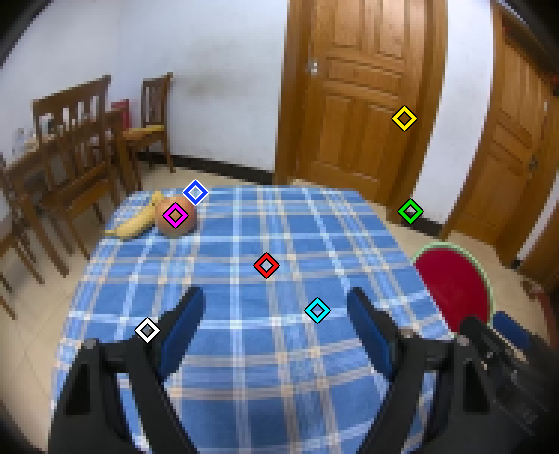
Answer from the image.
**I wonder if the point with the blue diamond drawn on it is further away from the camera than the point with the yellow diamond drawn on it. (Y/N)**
N

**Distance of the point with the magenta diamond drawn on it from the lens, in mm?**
The depth is 299mm.

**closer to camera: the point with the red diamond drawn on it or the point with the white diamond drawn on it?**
The point with the white diamond drawn on it is nearer the lens.

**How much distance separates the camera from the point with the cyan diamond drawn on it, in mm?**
The depth is 250mm.

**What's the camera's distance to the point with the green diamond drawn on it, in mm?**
1281mm or so.

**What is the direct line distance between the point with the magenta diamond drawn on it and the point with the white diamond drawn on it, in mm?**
Roughly 260mm.

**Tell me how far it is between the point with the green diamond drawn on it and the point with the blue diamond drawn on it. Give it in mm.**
Approximately 1386mm.

